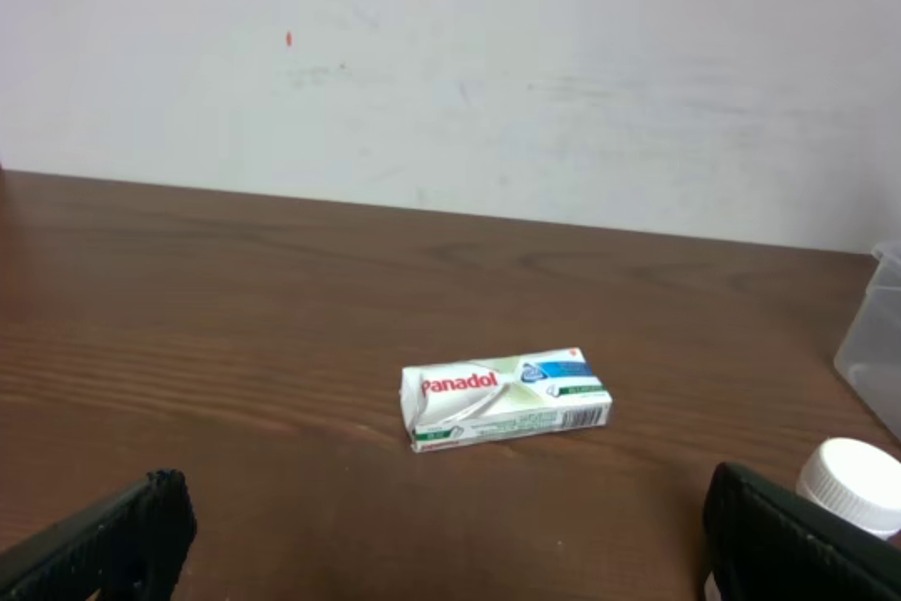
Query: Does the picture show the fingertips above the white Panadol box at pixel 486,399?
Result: no
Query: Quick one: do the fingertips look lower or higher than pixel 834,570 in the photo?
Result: higher
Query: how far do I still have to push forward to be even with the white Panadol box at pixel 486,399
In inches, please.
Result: 7
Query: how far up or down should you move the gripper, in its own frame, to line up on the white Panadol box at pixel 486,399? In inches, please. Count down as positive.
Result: 5
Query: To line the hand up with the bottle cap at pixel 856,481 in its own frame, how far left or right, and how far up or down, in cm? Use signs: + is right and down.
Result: (14, 6)
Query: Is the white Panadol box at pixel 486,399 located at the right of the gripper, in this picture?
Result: yes
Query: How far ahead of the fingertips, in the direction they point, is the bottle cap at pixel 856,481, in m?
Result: 0.06
